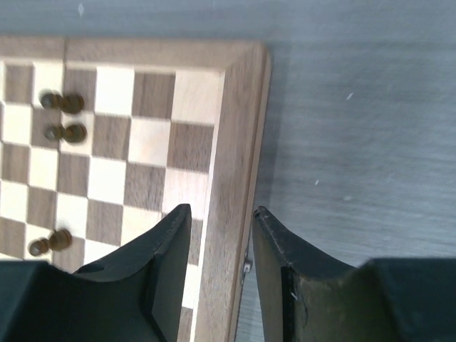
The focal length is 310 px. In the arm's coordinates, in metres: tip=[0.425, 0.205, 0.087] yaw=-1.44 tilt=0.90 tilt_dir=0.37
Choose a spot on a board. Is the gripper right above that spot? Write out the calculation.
Board: at (173, 92)
Spot straight below the gripper: (240, 203)
Gap right in the image ≈ -0.043 m
Gap up in the image ≈ 0.070 m
Image right, in the arm's axes = (cos(yaw), sin(yaw)) = (cos(-1.44), sin(-1.44)) = (0.130, -0.991)
Image up, in the arm's axes = (-sin(yaw), cos(yaw)) = (0.991, 0.130)
Move = gap right × image right + gap up × image up = -0.043 × (0.130, -0.991) + 0.070 × (0.991, 0.130) = (0.064, 0.052) m
Target = tip + move = (0.425, 0.205) + (0.064, 0.052) = (0.489, 0.257) m
Length of the move = √(0.064² + 0.052²) = 0.082 m
Lined up (within 0.02 m)? 0.082 ≥ 0.02, so no
